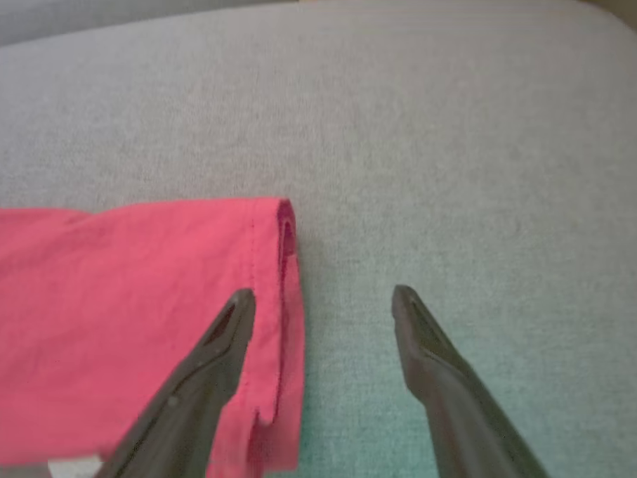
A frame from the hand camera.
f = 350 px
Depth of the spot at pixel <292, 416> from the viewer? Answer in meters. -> 0.127 meters
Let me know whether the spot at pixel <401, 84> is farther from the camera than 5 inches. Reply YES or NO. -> YES
